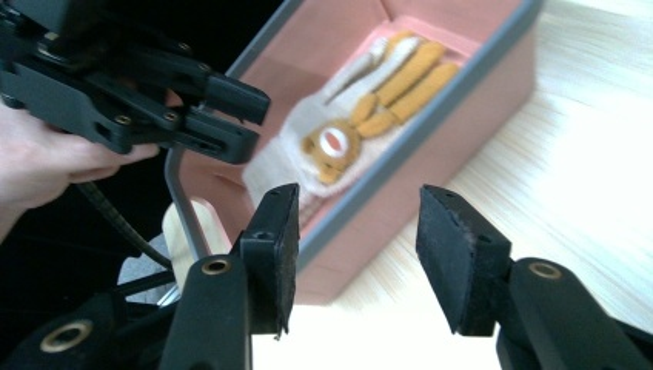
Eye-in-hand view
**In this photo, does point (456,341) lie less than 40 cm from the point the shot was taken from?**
Yes.

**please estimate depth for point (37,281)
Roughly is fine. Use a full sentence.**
The distance from the camera to point (37,281) is 108 cm.

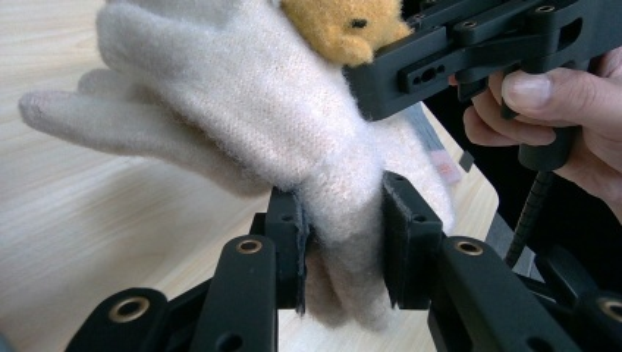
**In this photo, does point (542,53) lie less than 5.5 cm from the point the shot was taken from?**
No.

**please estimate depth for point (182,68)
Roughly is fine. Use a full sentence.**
The distance from the camera to point (182,68) is 9 cm.

